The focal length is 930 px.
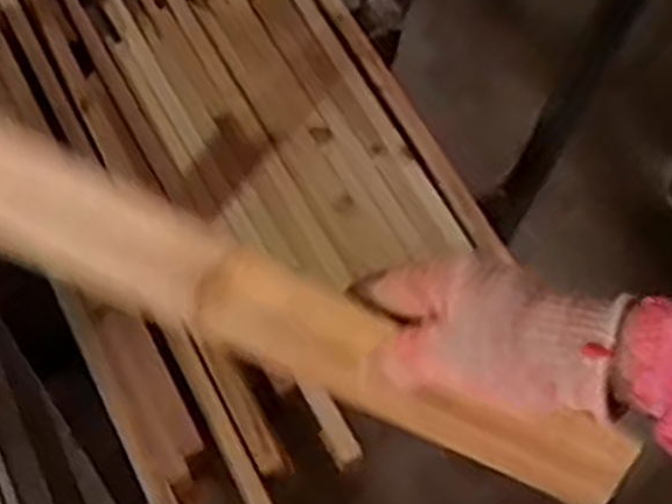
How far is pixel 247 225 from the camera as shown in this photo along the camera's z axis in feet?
2.791

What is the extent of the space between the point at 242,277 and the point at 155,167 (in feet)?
1.373

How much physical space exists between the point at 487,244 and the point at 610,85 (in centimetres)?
74.9

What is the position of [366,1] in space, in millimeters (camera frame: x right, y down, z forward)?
(33, -274, 1033)

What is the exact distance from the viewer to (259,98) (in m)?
0.912

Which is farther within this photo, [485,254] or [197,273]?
[485,254]

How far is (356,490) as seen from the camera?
4.092 ft

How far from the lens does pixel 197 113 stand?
89.9 cm

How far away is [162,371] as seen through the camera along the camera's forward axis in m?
0.727

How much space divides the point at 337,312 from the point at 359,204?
391 mm

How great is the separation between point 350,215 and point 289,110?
126 millimetres

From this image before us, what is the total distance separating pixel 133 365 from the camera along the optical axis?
71.8 centimetres

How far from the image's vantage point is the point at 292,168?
34.69 inches

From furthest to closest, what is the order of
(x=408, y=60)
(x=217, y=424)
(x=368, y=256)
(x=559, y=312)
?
(x=408, y=60) > (x=368, y=256) > (x=217, y=424) > (x=559, y=312)

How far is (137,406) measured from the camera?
710mm

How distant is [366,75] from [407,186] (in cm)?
12.7

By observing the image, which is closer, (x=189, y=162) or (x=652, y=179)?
(x=189, y=162)

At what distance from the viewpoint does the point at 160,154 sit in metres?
0.877

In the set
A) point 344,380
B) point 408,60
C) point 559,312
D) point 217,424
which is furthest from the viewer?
point 408,60

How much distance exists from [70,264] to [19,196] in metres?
0.043

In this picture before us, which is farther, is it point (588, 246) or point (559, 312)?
point (588, 246)

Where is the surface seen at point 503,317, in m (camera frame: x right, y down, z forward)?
(0.080, 0.032, 0.449)

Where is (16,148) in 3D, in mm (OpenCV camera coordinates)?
(-163, -53, 465)
